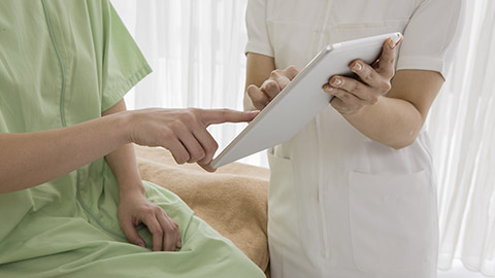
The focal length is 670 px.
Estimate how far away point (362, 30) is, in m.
1.05
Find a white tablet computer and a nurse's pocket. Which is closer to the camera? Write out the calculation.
White tablet computer: pixel (301, 98), depth ≈ 83.0 cm
Nurse's pocket: pixel (392, 220), depth ≈ 105.5 cm
Compare the depths: 83.0 < 105.5
Closer to the camera: white tablet computer
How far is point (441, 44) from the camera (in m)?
1.00
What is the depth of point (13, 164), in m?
0.84
